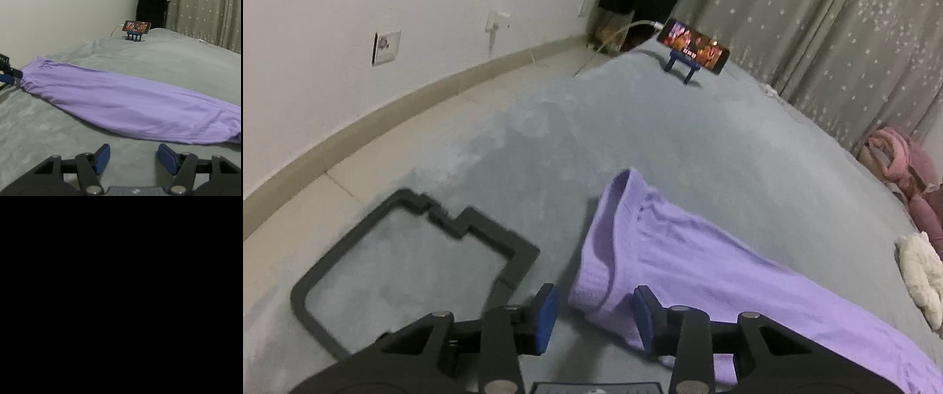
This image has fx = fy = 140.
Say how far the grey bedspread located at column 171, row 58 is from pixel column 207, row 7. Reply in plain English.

Straight-line distance, the grey bedspread located at column 171, row 58 to pixel column 207, row 7: 197.4 cm.

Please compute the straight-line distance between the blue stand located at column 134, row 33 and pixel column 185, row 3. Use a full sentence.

The actual distance between the blue stand located at column 134, row 33 and pixel column 185, row 3 is close to 170.9 cm.

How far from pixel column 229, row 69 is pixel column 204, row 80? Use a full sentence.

Pixel column 204, row 80 and pixel column 229, row 69 sit about 27.0 cm from each other.

